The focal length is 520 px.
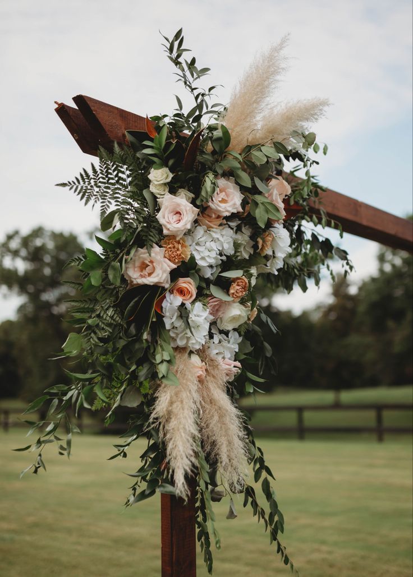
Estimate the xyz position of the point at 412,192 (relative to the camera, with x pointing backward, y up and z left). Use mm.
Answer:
(-4625, 857, -1842)

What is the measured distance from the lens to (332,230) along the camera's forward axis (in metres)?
3.14

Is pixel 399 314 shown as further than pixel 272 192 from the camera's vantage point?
Yes

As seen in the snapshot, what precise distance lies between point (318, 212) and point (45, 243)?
20.0 metres

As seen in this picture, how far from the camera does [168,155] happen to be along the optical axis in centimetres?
177

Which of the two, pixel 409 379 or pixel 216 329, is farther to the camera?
pixel 409 379

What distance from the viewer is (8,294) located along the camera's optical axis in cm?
2092

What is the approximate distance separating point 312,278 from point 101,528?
10.5 feet

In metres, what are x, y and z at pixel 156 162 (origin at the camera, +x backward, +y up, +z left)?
(-1.74, 0.42, 0.17)

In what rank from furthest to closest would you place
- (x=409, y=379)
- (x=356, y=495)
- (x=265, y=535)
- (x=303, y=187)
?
(x=409, y=379) → (x=356, y=495) → (x=265, y=535) → (x=303, y=187)

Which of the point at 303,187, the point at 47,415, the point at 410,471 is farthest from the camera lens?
the point at 410,471

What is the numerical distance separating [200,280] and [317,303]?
95.0 feet

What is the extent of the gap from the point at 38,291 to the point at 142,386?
20.2m

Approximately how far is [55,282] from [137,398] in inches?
779

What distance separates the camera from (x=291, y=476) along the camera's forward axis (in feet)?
23.0

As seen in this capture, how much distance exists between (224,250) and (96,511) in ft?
14.3

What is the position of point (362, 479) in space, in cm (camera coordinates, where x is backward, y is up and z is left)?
(-669, -247, -201)

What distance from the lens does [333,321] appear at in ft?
91.6

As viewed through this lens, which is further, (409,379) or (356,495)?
(409,379)

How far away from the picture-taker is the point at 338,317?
92.3 feet

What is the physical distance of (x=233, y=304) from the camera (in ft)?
5.81

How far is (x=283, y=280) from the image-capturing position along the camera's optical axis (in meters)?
2.83

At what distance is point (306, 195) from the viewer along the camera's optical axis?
2.29 metres
